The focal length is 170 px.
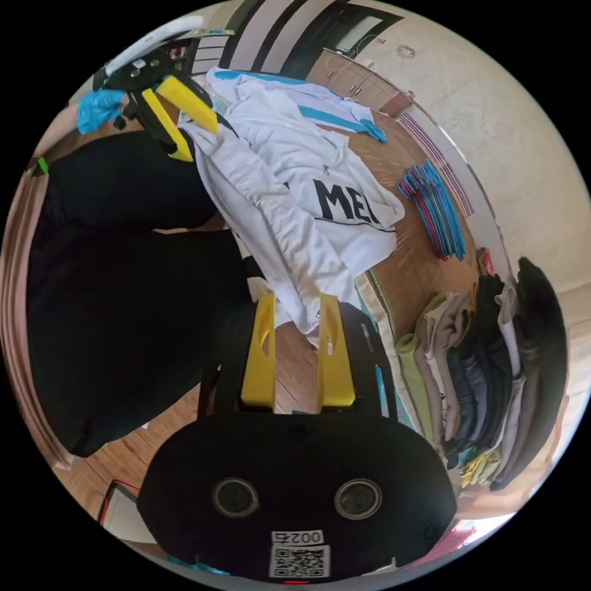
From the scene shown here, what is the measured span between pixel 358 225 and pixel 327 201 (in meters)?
0.091

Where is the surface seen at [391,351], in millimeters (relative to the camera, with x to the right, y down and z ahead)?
(258, 146, 420)

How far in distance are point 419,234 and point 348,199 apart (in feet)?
1.428

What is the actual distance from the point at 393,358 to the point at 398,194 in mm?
645

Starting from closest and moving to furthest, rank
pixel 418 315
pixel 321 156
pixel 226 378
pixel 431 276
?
1. pixel 226 378
2. pixel 321 156
3. pixel 418 315
4. pixel 431 276

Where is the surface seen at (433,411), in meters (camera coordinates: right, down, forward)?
(0.466, 0.387, 0.398)

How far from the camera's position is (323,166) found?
1.269 feet

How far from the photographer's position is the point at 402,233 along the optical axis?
519mm

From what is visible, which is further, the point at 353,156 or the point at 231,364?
the point at 353,156

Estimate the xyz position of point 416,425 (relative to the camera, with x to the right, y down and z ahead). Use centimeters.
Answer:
(48.8, 52.0, 48.7)

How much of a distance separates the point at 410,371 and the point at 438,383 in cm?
9.3

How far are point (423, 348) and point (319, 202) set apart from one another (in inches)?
17.83

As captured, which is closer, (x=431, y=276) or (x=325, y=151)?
(x=325, y=151)

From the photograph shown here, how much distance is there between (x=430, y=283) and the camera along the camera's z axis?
566mm

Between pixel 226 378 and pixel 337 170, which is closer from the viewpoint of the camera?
pixel 226 378

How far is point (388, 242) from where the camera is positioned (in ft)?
1.357

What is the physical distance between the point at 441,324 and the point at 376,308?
23.4 cm

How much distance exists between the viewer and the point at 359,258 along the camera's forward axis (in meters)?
0.345

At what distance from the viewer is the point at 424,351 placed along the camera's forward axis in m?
0.374

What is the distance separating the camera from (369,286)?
1.299 feet

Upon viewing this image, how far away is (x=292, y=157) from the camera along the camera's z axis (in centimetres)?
33.6

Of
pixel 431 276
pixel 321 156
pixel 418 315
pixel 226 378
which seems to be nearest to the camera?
pixel 226 378

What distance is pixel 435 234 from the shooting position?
603 millimetres
